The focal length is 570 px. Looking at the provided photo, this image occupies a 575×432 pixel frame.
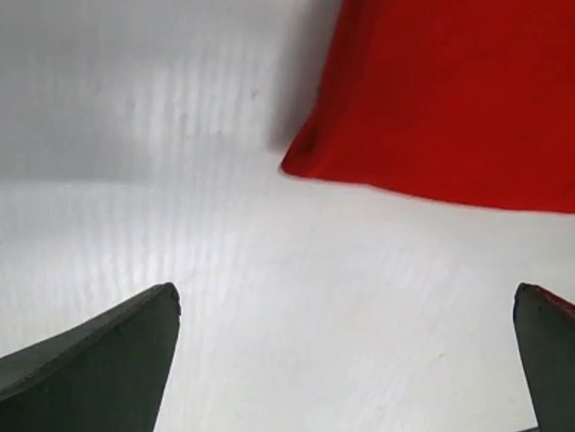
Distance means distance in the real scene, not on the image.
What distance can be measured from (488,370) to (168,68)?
0.254 m

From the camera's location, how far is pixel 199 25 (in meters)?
0.155

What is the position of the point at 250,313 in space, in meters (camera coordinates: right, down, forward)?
(-0.014, 0.038, 0.225)

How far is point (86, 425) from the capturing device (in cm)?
10.1

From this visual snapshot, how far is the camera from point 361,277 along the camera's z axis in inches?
9.17

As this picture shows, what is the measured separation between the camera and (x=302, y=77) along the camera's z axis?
0.566 ft

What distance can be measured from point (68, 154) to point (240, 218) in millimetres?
58

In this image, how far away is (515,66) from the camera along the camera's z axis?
0.185 meters

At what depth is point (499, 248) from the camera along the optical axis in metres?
0.252

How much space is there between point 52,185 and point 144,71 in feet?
0.141

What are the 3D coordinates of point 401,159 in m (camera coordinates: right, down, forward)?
(0.039, -0.019, 0.190)

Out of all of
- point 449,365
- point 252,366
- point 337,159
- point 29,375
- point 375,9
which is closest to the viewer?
point 29,375

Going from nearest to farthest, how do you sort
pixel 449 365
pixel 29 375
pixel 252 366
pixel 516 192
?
1. pixel 29 375
2. pixel 516 192
3. pixel 252 366
4. pixel 449 365

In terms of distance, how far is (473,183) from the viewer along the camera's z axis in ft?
0.674

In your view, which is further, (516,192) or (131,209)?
(516,192)

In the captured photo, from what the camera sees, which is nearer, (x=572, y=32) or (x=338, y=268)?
(x=572, y=32)

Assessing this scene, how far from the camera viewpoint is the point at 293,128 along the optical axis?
182 mm

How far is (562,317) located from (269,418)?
0.619 ft

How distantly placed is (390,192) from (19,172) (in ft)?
0.399

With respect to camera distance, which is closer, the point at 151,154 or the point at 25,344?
the point at 151,154

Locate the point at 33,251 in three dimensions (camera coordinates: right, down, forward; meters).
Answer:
(-0.076, 0.011, 0.180)

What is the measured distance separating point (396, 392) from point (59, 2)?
0.240 m

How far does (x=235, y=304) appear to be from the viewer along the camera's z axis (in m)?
0.219
